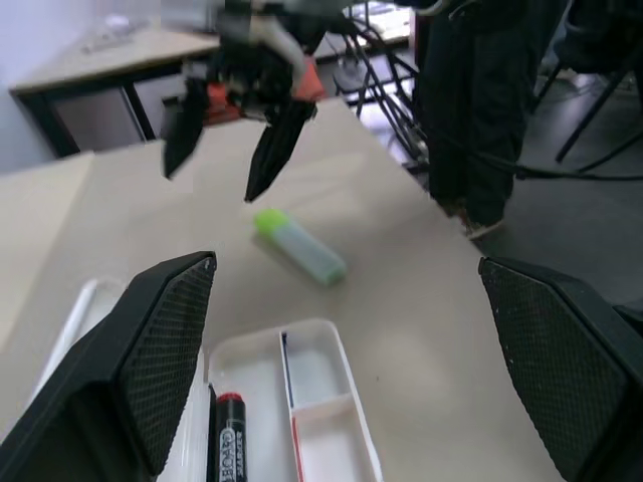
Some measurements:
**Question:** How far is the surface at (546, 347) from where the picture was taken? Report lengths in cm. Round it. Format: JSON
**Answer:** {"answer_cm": 7}

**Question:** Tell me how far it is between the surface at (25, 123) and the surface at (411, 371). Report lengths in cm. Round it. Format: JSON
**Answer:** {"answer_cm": 104}

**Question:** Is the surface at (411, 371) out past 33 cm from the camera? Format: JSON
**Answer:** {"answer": false}

